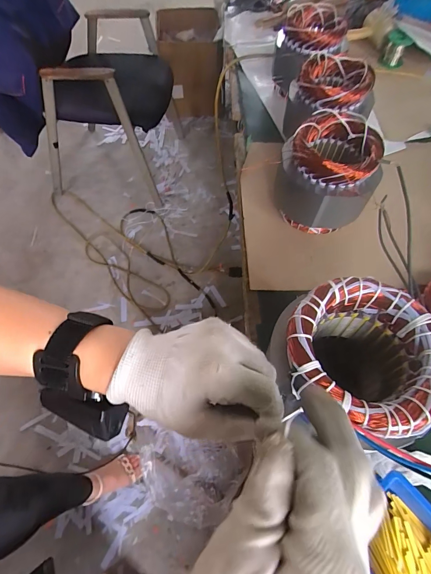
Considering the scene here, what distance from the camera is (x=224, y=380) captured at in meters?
0.202

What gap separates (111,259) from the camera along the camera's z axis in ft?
4.982

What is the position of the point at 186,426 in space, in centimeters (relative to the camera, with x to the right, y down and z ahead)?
(-1.9, 9.2, 21.5)

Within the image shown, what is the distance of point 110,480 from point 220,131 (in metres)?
1.931

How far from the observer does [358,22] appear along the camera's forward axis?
3.123ft

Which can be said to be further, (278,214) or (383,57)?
(383,57)

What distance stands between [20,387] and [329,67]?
130.7cm

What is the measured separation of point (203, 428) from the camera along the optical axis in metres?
0.214

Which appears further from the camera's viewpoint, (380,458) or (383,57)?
(383,57)

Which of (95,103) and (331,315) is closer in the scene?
(331,315)

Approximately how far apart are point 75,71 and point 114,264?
0.751 metres

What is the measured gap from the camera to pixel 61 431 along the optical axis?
1.094 metres

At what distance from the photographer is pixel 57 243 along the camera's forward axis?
1.616 meters

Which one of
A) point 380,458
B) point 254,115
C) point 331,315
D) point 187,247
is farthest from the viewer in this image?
point 187,247

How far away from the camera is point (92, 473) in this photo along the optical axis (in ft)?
3.202

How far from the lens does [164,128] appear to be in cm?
202.8

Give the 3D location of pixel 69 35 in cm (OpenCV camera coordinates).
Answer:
(-64.9, -112.1, 144.4)

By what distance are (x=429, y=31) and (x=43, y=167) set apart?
1.773m

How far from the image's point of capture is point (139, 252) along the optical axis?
1.511 meters

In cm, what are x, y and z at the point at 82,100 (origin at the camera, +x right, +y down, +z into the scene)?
(-51.9, -72.6, 126.7)

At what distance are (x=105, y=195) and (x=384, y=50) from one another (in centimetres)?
136.8

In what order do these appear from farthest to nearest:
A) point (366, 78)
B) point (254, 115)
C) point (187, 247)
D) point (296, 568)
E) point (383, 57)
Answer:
1. point (187, 247)
2. point (383, 57)
3. point (254, 115)
4. point (366, 78)
5. point (296, 568)

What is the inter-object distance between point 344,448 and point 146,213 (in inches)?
63.59
